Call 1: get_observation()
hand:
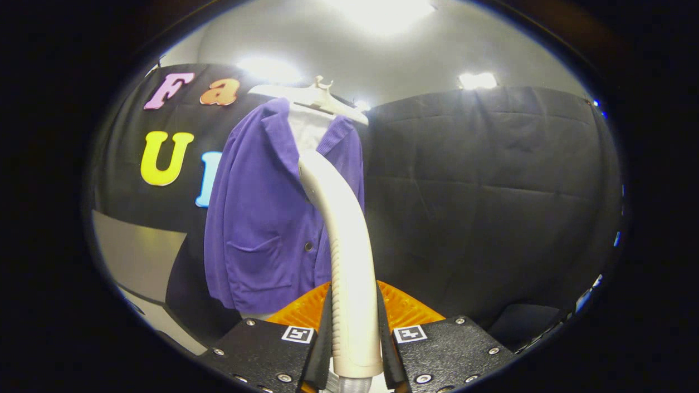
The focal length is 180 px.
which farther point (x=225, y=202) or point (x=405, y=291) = Point (x=405, y=291).
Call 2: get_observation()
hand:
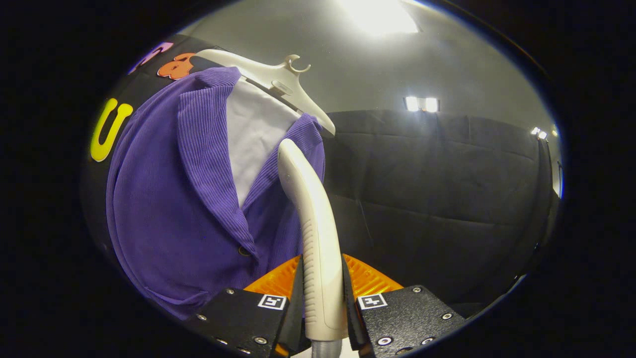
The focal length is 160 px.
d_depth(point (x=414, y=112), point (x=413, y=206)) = 11 cm.
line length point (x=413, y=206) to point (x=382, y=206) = 13 cm.
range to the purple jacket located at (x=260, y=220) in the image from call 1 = 34 cm.
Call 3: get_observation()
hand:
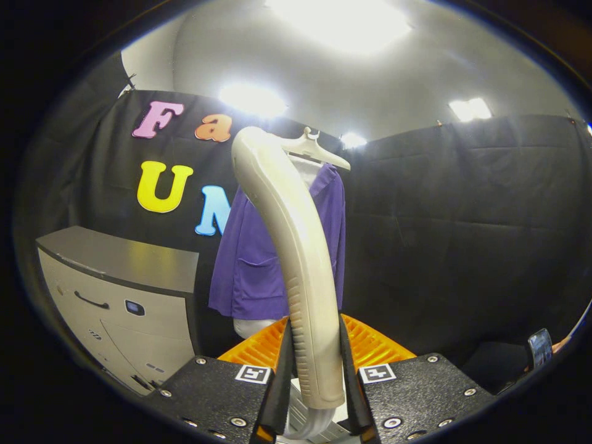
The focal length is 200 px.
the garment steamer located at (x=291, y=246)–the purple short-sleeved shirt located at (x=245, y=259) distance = 47 cm.
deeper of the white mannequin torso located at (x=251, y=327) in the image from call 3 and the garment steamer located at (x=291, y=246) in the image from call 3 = The white mannequin torso.
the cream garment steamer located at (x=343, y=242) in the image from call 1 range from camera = 12 cm.
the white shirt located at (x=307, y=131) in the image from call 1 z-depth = 41 cm.
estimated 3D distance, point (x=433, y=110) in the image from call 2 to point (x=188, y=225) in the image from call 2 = 101 cm.
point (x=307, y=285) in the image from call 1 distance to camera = 39 cm.
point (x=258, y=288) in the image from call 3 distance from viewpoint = 56 cm.
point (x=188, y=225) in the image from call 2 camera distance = 12 cm.
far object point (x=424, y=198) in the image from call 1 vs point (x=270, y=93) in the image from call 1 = Point (x=424, y=198) in the image from call 1.
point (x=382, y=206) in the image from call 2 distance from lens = 63 cm.
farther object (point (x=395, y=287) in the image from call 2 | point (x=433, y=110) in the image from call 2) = Point (x=433, y=110) in the image from call 2.
